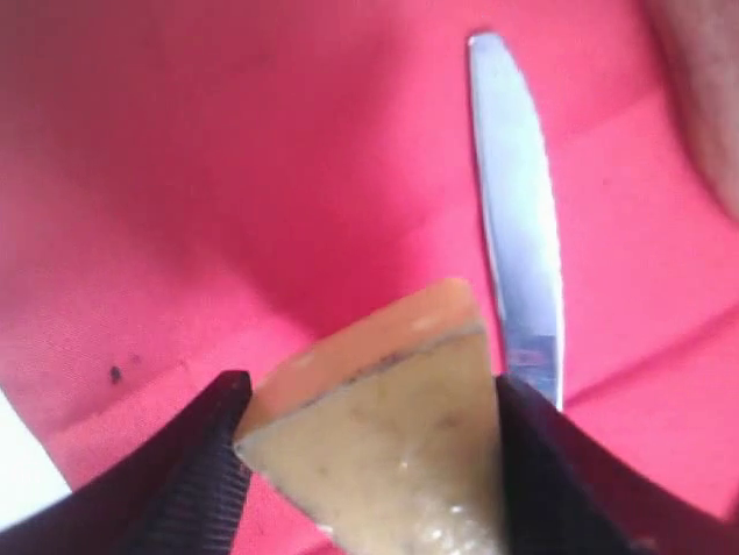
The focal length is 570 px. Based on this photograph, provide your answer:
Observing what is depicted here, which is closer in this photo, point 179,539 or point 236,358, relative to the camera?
point 179,539

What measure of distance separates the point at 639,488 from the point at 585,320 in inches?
3.01

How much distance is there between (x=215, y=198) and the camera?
14.2 centimetres

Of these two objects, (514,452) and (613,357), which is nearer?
(514,452)

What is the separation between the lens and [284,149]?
13.9cm

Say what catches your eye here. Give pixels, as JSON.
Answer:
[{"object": "cheese wedge", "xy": [393, 488]}]

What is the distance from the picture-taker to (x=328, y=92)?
0.136 meters

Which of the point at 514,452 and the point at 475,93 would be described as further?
the point at 475,93

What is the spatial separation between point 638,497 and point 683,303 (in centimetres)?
8.9

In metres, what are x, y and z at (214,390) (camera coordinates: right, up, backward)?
(-0.029, -0.021, -0.107)

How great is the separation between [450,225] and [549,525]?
7.5 cm

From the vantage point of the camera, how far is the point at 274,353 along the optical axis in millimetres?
149

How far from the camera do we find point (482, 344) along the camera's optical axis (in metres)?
0.096

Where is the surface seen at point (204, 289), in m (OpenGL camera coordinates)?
(-0.042, -0.003, -0.146)

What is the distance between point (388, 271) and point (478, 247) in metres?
0.024

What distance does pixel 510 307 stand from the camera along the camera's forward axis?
146 mm

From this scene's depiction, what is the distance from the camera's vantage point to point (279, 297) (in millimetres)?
146

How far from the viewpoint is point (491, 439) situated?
0.332ft
